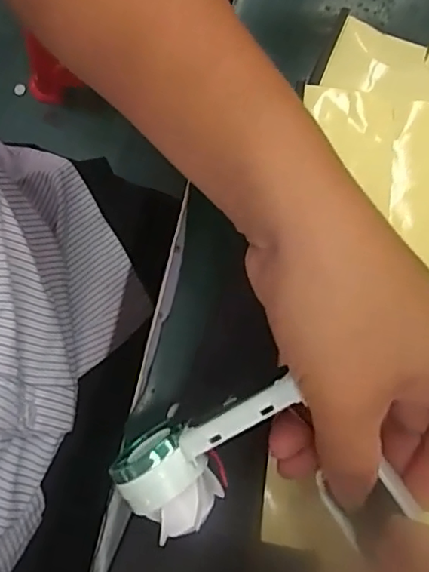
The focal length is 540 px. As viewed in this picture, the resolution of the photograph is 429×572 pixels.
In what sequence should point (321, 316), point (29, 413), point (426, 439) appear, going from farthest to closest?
point (29, 413)
point (426, 439)
point (321, 316)

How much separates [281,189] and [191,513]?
0.451 feet

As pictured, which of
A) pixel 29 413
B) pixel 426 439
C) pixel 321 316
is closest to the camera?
pixel 321 316

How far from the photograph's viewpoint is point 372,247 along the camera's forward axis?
19.7 cm

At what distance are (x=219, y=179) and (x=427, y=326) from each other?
91 millimetres

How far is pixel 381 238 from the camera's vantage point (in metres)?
0.20

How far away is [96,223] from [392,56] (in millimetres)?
243

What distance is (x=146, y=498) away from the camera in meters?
0.24

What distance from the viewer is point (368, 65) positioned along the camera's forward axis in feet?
1.00

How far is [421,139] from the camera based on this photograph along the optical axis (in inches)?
12.03

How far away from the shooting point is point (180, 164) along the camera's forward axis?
0.24 meters

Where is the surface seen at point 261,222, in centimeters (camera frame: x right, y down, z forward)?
(1.7, -2.6, 21.1)

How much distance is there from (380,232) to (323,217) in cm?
2.2

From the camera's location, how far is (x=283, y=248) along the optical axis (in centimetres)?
20.1

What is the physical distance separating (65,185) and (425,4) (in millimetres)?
283

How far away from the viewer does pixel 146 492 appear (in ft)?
0.79

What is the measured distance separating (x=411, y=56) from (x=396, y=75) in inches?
0.70

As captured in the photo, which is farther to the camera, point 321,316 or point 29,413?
point 29,413

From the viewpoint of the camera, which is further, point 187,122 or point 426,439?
point 426,439

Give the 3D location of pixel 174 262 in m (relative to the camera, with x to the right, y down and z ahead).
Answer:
(-0.022, -0.016, 0.298)

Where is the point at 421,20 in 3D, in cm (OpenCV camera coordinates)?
(12.6, -16.3, 31.9)

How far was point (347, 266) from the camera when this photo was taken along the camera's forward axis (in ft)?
0.64
